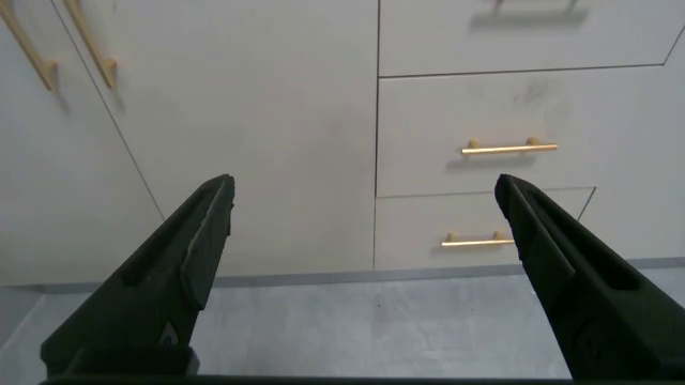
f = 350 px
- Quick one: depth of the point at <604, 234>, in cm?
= 69.0
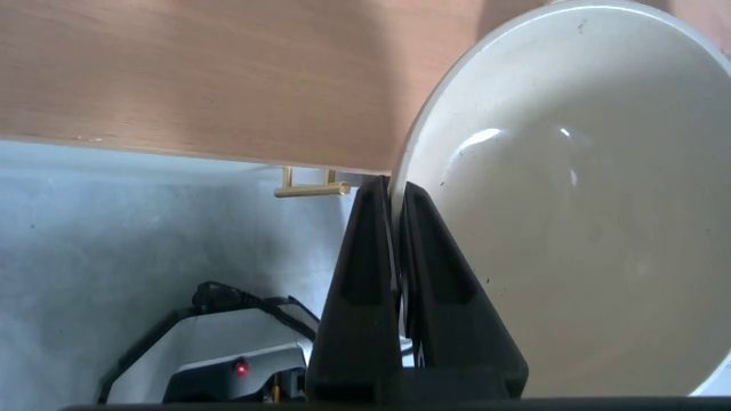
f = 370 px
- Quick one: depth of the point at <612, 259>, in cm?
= 16.5
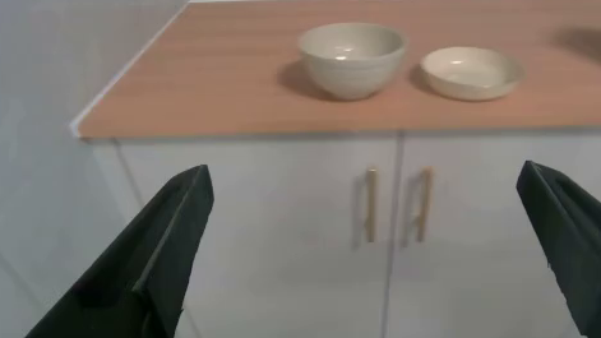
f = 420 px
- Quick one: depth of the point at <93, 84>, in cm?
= 55.6
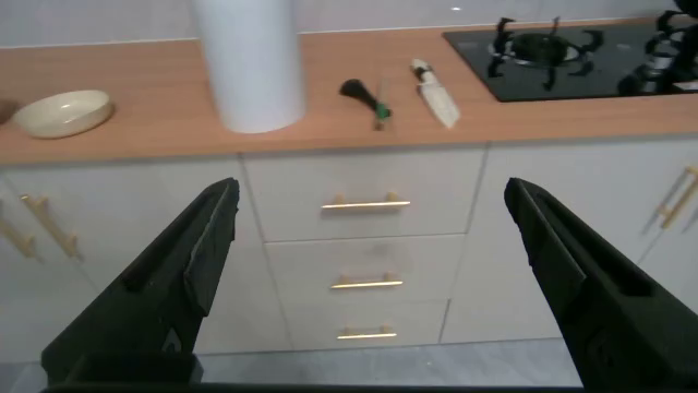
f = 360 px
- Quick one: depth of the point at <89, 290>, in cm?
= 75.1
